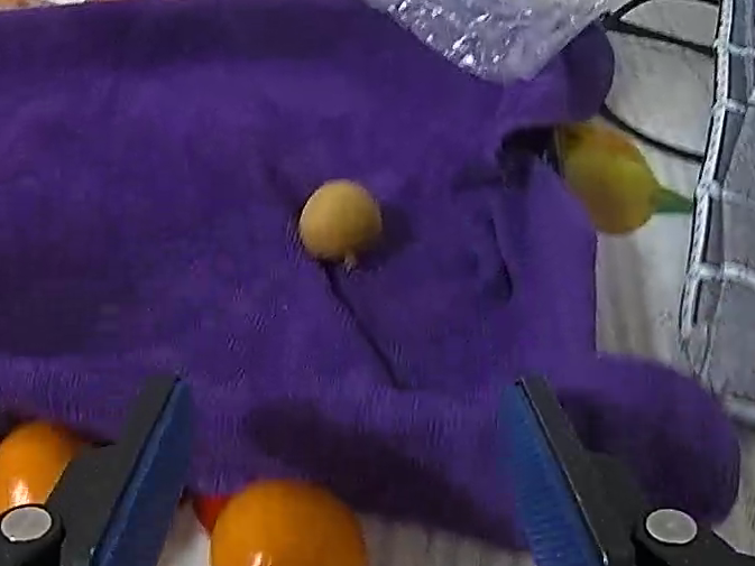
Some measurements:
The depth of the purple towel seen at x=107, y=174 is 26 cm.
